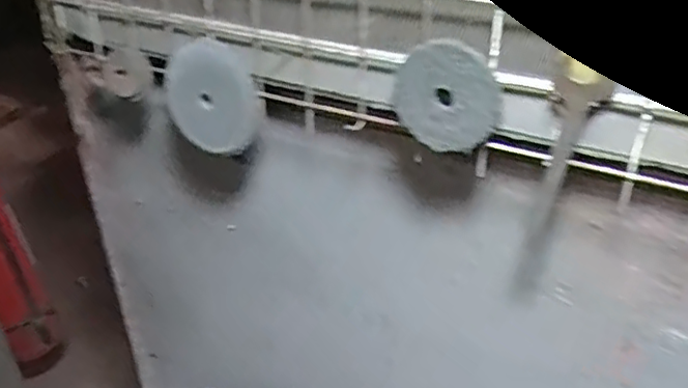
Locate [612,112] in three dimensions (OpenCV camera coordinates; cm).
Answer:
(18.8, -5.7, 44.8)

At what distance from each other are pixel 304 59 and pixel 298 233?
0.240 meters

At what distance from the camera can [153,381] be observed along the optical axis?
3.479 feet

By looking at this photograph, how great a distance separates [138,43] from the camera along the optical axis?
0.645 metres

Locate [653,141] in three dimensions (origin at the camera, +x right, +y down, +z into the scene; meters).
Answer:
(0.215, -0.036, 0.447)

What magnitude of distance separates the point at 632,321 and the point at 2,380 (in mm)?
1297

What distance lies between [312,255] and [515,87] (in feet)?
1.158

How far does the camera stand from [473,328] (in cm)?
68.1

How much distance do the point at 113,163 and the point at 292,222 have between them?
0.261m

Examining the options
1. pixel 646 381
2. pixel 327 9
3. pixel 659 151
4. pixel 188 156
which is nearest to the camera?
pixel 659 151

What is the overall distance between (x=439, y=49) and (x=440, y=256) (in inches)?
9.79

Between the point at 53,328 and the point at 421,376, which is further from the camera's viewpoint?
the point at 53,328

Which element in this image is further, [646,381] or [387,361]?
[387,361]

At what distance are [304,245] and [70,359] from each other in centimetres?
158.0

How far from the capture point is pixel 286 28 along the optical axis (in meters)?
0.567

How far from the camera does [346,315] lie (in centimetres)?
76.5

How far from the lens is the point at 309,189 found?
0.688m

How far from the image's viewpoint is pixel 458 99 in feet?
1.619

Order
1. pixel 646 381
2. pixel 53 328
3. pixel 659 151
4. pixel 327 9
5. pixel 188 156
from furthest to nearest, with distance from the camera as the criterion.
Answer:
pixel 53 328 > pixel 188 156 > pixel 646 381 > pixel 327 9 > pixel 659 151

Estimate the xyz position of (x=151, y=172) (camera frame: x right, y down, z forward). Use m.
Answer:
(-0.237, -0.026, 0.791)

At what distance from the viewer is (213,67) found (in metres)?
0.595

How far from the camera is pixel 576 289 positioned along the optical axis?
593 millimetres
